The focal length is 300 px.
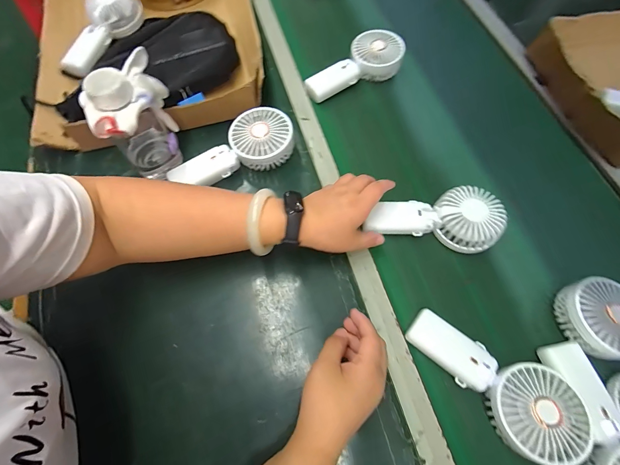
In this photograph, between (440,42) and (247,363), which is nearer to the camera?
(247,363)

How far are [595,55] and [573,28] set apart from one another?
0.232ft

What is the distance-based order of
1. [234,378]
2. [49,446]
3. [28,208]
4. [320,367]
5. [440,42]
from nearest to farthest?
[49,446] < [28,208] < [320,367] < [234,378] < [440,42]

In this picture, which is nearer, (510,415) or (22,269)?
(22,269)

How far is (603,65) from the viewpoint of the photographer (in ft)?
1.91

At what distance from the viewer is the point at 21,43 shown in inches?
61.57

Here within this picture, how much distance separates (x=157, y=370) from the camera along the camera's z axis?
0.34m

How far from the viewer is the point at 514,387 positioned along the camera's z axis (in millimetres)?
311

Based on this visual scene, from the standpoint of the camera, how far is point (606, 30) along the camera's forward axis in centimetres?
56.9

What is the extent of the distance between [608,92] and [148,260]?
736 millimetres

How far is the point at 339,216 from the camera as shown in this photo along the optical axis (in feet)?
1.12

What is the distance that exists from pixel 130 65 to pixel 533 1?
98.8 centimetres

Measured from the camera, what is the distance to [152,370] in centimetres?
34.3

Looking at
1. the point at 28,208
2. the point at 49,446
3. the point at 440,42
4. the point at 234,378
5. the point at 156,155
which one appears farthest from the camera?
the point at 440,42

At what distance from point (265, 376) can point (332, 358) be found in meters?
0.09

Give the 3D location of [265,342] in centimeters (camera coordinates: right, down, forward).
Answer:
(-5.1, 12.8, 35.3)

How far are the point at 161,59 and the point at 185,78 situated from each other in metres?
0.05

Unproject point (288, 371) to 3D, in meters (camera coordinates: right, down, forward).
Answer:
(-0.024, 0.155, 0.339)

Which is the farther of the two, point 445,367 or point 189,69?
point 189,69

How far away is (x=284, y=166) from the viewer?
0.45 metres

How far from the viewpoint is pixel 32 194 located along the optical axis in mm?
235

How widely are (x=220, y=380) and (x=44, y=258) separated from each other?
20.3cm

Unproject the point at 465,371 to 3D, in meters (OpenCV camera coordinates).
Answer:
(0.166, 0.149, 0.326)
